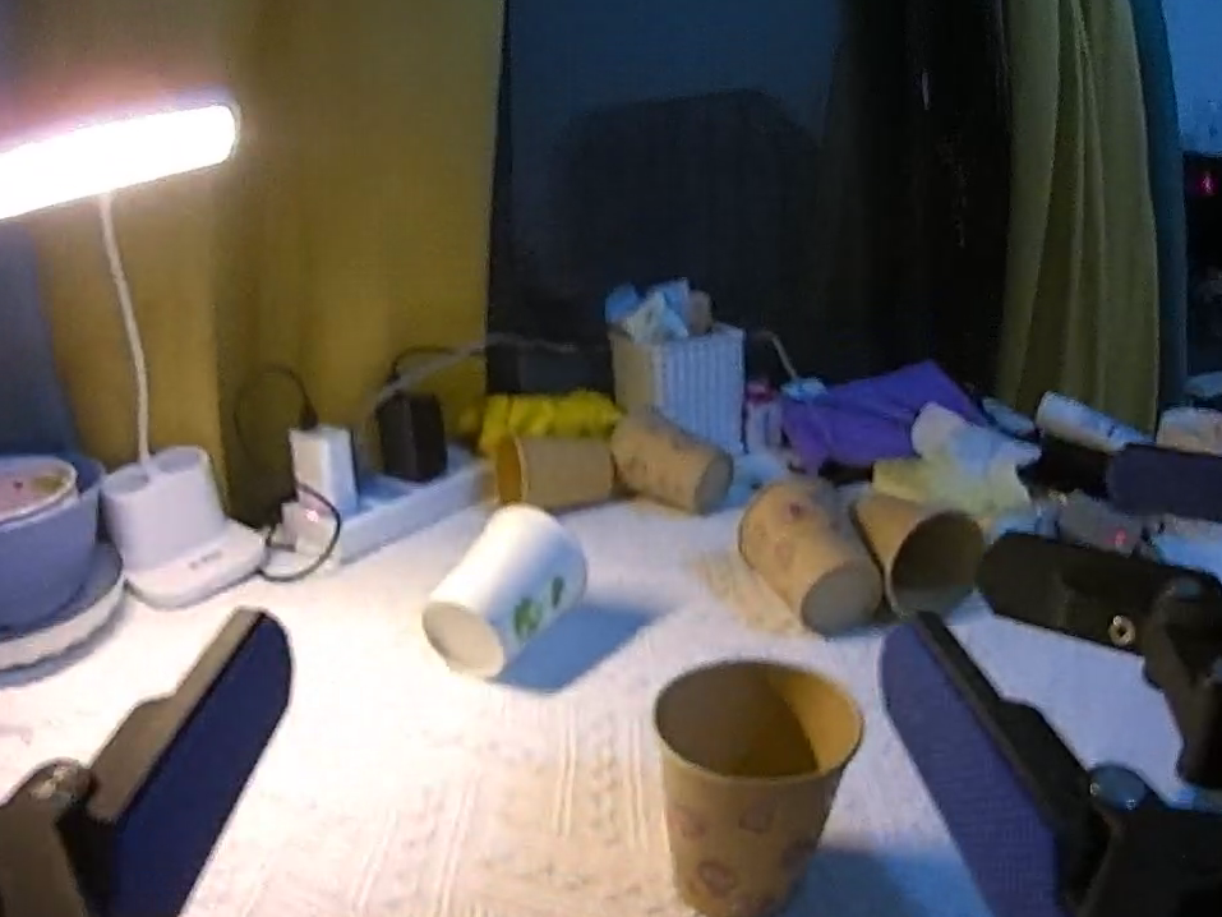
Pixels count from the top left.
1. If you stuck a marker halfway between the white desk lamp and the white paper cup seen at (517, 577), which side of the marker would the white paper cup be on, left or right?
a) right
b) left
a) right
2. Imagine arms parked at each side of the frame. Which arm, left or right, would need to stretch less to reach the white desk lamp?
a) left
b) right
a) left
